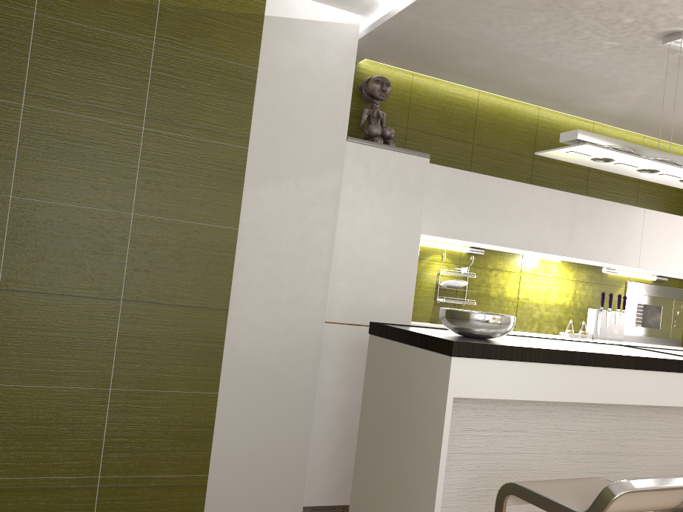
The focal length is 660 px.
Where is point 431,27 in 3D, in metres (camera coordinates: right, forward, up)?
(0.47, 3.45, 1.19)

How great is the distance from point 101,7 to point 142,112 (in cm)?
50

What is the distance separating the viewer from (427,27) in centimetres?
346

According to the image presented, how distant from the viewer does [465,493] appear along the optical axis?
2565mm

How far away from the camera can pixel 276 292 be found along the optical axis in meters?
3.44

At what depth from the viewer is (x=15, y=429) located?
2.95 meters

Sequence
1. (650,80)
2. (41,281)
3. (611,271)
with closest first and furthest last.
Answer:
(41,281) < (650,80) < (611,271)

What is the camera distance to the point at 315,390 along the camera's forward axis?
3.53 meters

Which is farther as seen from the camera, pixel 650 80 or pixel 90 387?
pixel 650 80

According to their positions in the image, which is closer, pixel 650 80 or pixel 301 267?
pixel 301 267

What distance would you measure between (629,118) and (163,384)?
3.60 meters

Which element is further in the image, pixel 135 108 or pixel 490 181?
pixel 490 181

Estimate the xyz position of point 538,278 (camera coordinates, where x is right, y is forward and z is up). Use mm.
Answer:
(1423, 4726, -161)

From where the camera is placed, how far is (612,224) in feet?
14.9

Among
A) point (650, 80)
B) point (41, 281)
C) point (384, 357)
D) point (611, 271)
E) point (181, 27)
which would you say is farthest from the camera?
point (611, 271)

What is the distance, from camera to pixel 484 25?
334 centimetres

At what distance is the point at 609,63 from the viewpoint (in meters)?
3.64

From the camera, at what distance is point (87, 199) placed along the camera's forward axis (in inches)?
120

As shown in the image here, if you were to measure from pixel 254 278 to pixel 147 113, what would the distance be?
3.15 ft

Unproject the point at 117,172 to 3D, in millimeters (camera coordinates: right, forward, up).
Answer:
(-1058, 3113, 395)

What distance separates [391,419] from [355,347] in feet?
3.39

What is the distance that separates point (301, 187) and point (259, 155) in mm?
275

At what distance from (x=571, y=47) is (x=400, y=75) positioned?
1134 mm
